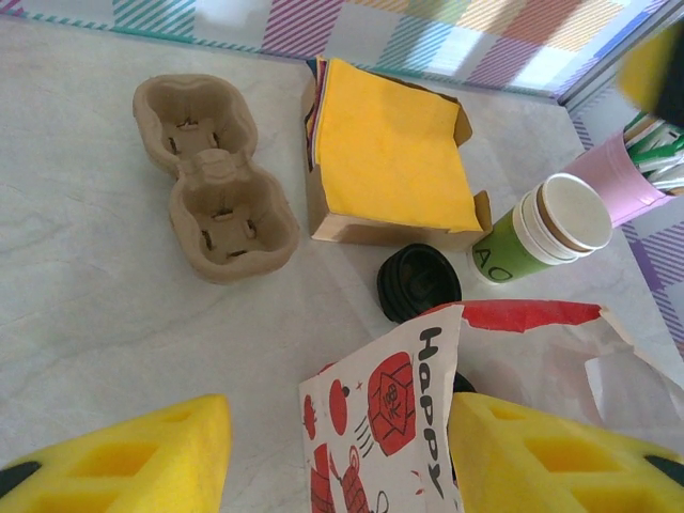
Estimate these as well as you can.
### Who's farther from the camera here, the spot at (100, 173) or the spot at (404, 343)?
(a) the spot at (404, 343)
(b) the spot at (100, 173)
(b) the spot at (100, 173)

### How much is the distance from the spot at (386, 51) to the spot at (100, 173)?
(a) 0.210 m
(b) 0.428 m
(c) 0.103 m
(b) 0.428 m

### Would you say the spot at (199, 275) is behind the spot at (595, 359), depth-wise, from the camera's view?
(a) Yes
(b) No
(a) Yes

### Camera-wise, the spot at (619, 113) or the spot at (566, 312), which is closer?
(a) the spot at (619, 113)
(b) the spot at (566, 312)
(b) the spot at (566, 312)

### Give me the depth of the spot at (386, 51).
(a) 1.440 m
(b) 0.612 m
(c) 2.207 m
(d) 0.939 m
(b) 0.612 m

